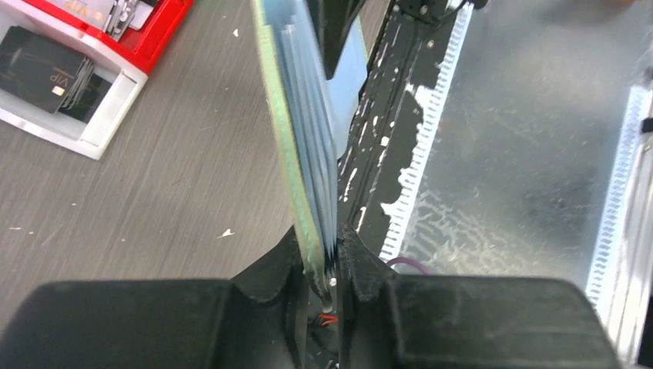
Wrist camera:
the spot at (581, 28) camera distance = 590 millimetres
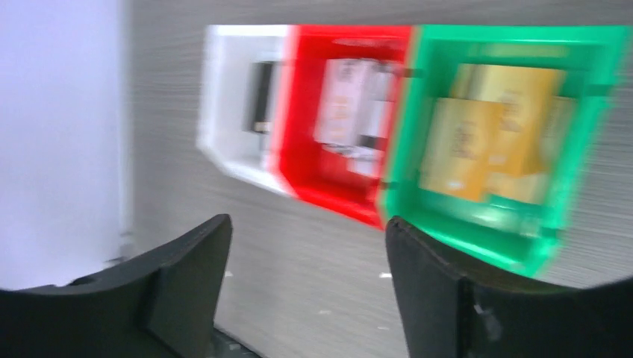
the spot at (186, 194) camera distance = 554 millimetres
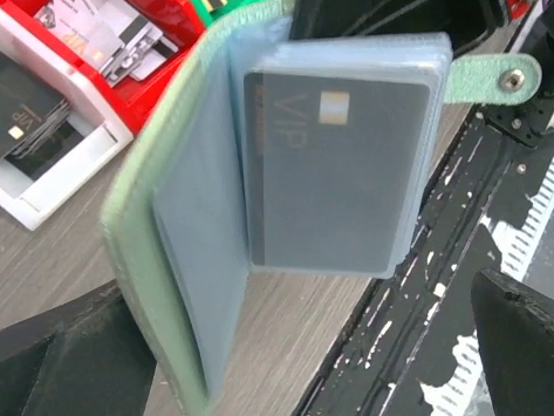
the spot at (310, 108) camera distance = 147 millimetres
